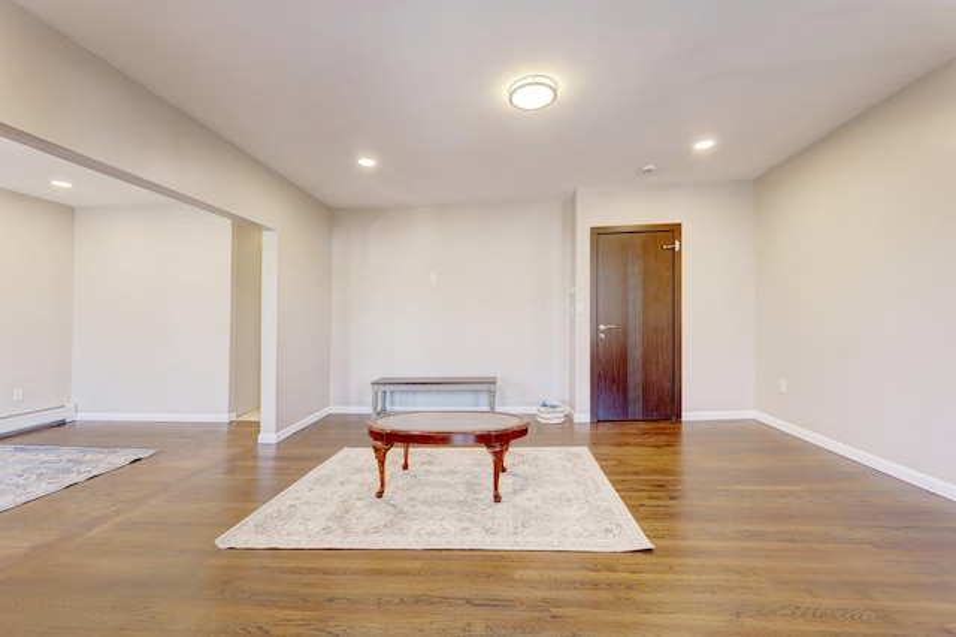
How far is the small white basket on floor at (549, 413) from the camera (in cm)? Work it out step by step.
Opposite edges: (536, 412), (567, 412)
Real size ~ 33.6 cm
Size in the image = 567 - 536 = 31 px
Focal length ~ 400 px
Depth = focal length * real size / size in the image = 400 * 33.6 / 31 = 433.5 cm
